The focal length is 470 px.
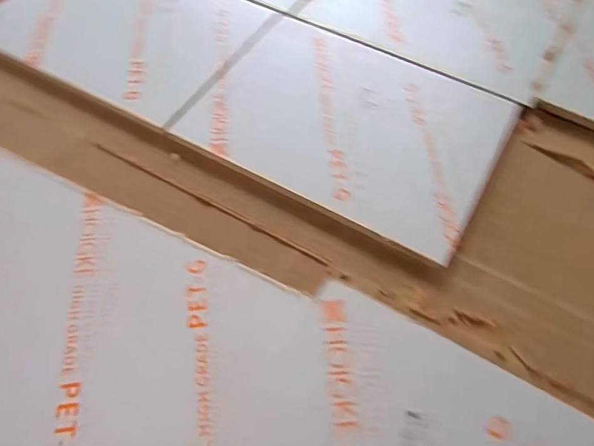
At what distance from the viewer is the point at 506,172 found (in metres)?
0.706

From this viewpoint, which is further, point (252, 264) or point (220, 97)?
point (220, 97)

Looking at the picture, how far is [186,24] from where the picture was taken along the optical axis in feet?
3.043

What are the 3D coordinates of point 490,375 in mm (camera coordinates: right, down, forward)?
(201, 159, 482)

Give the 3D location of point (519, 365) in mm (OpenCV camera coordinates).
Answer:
(272, 174, 564)

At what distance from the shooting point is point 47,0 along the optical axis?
89.9cm

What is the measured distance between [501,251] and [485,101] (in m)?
0.262

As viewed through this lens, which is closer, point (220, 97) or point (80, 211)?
point (80, 211)

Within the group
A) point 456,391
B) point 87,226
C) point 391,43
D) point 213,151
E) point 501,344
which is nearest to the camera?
point 456,391

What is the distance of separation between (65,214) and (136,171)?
12.5 centimetres

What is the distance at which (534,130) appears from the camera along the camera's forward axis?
2.466 ft

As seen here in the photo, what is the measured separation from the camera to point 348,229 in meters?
0.660

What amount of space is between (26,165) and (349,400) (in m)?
0.540

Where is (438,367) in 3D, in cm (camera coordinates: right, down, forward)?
(15.1, 15.4, 49.7)

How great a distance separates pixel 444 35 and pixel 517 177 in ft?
1.046

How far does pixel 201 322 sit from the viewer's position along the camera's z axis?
0.588 meters

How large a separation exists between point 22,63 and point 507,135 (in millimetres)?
816

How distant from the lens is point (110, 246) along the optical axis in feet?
2.109

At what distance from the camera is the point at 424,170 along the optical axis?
711mm

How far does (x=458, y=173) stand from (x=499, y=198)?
0.071 meters

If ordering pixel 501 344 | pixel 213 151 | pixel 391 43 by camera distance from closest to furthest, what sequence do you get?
1. pixel 501 344
2. pixel 213 151
3. pixel 391 43

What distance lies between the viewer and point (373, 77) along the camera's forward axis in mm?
803

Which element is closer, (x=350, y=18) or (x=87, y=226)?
(x=87, y=226)
